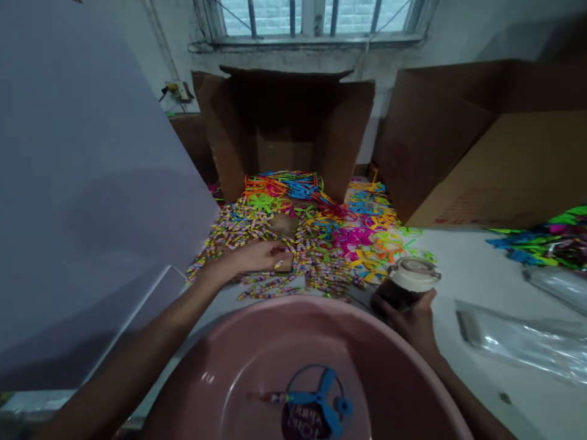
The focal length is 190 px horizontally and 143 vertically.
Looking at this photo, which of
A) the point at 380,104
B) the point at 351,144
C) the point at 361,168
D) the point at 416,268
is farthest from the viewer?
the point at 361,168

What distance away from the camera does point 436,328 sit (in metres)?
0.407

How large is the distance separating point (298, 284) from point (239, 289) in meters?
0.145

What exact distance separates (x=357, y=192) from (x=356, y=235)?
404 millimetres

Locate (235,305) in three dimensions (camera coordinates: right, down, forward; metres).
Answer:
(-0.131, 0.258, 0.439)

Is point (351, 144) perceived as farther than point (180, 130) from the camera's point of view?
No

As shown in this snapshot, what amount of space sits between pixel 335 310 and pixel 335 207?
52.6 cm

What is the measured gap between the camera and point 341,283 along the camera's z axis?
18.75 inches

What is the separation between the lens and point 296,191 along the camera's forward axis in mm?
831

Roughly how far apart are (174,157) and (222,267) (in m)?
0.413

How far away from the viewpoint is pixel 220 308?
42.9 centimetres

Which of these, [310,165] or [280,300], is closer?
[280,300]

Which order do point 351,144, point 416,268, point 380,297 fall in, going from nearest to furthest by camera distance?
1. point 416,268
2. point 380,297
3. point 351,144

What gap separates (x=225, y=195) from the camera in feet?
2.385

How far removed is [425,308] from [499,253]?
1.634 ft

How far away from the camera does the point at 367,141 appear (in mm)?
1040

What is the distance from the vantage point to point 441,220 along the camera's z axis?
25.28 inches

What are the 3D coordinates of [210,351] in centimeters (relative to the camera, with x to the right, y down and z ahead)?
(-12.1, 25.5, 28.2)

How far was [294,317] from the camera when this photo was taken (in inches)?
12.96

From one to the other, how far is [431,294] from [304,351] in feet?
0.837

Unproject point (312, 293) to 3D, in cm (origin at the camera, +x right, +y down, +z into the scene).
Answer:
(4.5, 23.2, 46.1)

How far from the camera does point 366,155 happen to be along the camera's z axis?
1095mm
